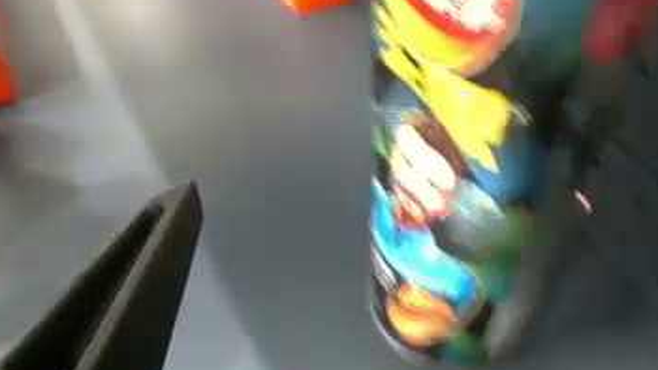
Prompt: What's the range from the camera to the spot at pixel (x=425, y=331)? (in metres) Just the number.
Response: 0.22

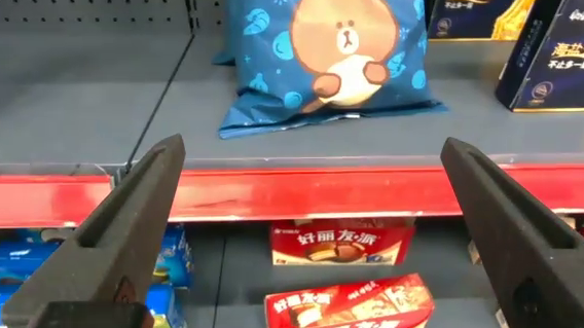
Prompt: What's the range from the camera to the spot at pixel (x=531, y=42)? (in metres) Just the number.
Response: 0.31

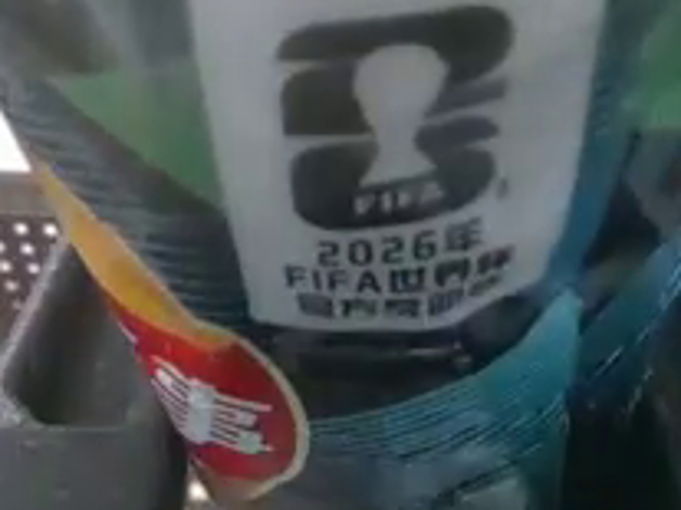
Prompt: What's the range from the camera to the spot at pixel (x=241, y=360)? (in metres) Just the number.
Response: 0.06

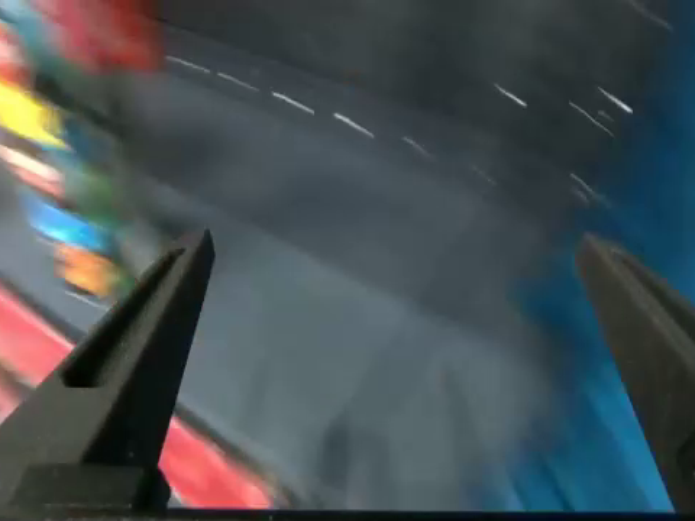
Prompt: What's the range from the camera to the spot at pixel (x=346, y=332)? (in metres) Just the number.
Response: 0.31

